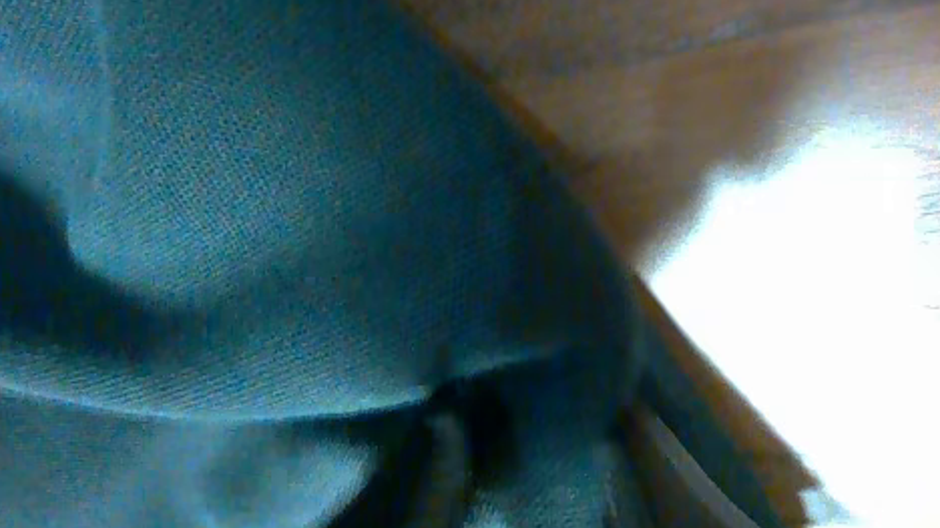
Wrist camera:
### Please give the horizontal and the vertical move that line up the jaws with the fabric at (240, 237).
Left 0.038 m and up 0.029 m.

